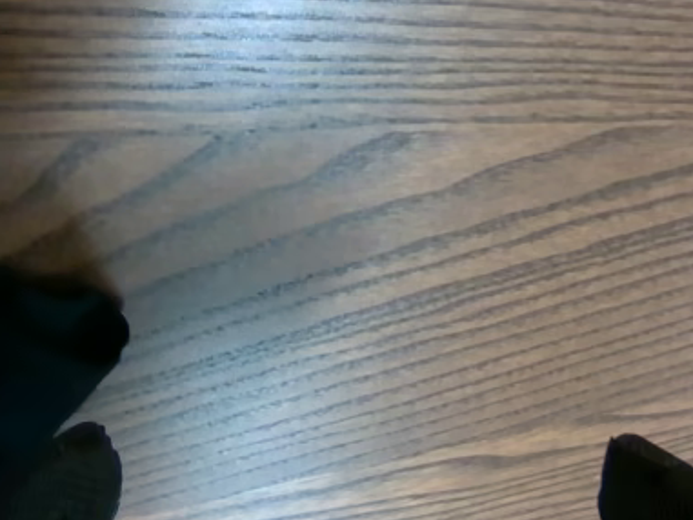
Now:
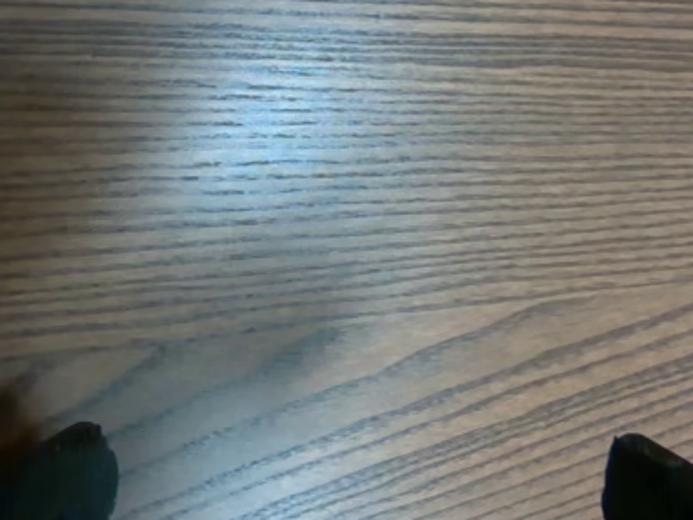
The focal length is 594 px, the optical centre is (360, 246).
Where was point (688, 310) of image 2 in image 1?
out of view
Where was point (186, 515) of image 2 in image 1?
[237, 326]
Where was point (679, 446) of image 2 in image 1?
out of view
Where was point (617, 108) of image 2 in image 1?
out of view
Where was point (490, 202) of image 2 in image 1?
[581, 3]
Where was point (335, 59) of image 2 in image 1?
out of view
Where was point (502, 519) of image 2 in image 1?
[548, 354]
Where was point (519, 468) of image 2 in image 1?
[571, 303]
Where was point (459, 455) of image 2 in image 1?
[515, 285]
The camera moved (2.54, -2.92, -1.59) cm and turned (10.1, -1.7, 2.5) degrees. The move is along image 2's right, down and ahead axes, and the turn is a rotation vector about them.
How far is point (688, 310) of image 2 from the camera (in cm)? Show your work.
Same point in image 1: out of view, so can't triangulate
Estimated depth ≈ 23.7 cm
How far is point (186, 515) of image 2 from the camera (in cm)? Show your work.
Same point in image 1: (237, 326)
Lens distortion: small
Corrected for the turn = (237, 326) rotated by (-10.1, 1.7, -2.5) degrees = (257, 441)
Parallax in y = 441 - 515 = -74 px
Pixels from centre = 441 - 246 = 195 px
Depth = (focal length * move down - pixels from centre * move ahead) / parallax = (594 * (-2.92) - 195 * (-1.59)) / (-74) = (-1734.48 - (-310.05)) / (-74) = -1424.43 / (-74) = 19.2 cm
